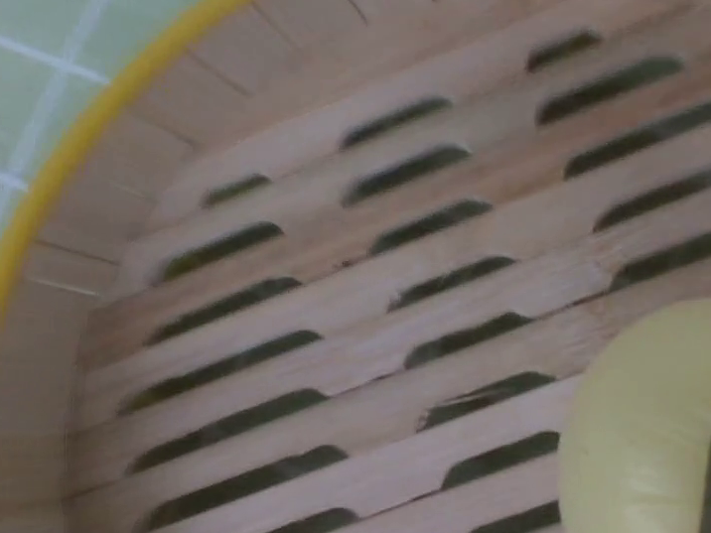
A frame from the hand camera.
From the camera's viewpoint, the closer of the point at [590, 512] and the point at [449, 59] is the point at [590, 512].
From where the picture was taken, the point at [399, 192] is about twenty-two centimetres away.
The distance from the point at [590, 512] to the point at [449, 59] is thirteen centimetres.
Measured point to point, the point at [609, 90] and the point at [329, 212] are seven centimetres apart.
